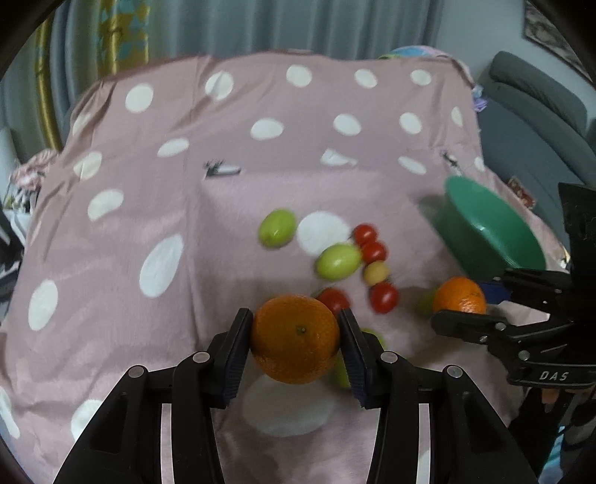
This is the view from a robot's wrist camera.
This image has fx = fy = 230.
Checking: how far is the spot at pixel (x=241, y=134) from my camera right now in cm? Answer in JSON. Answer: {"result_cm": 42.8}
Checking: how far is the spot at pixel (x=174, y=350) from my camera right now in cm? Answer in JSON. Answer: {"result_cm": 14.5}
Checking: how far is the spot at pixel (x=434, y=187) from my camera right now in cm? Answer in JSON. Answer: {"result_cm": 39.4}
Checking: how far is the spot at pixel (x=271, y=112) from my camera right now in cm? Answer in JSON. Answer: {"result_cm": 45.0}
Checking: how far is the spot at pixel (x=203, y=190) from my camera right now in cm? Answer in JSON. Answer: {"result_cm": 26.3}
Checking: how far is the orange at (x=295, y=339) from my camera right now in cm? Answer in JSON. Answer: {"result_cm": 9.2}
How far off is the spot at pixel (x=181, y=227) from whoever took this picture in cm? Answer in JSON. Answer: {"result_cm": 22.1}
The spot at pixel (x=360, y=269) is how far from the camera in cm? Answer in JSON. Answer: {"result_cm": 24.3}
